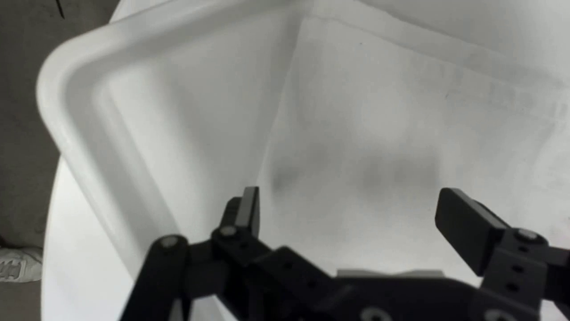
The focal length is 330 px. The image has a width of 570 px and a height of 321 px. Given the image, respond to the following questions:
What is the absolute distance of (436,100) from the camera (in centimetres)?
20.9

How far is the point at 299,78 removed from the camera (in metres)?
0.199

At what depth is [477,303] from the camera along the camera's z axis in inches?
3.07

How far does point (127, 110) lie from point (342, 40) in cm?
13.5

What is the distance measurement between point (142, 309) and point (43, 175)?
3.431 feet

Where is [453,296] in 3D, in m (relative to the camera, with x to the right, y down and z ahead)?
(0.046, 0.037, 0.090)

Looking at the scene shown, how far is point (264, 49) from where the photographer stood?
0.194 m

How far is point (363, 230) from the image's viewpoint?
22.5cm

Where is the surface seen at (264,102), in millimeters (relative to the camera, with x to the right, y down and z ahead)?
(-14, -36, 201)

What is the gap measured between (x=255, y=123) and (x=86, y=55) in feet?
0.310

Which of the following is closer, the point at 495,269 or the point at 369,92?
the point at 495,269

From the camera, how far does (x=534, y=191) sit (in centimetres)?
22.6

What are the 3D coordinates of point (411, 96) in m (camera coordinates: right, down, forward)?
(0.079, -0.041, 0.207)

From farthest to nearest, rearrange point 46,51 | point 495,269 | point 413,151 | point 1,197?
point 1,197 > point 46,51 > point 413,151 > point 495,269

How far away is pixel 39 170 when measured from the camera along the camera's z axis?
904 mm

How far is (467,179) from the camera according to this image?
0.221 meters

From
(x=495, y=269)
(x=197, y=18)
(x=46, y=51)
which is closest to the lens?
(x=495, y=269)

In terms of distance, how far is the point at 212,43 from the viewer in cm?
18.9

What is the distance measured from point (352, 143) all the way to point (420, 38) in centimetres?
7.6

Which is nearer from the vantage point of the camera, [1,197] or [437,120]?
[437,120]

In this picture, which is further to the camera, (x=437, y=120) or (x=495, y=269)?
(x=437, y=120)

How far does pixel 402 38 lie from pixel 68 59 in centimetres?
18.2

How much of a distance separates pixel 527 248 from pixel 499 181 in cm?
13.2
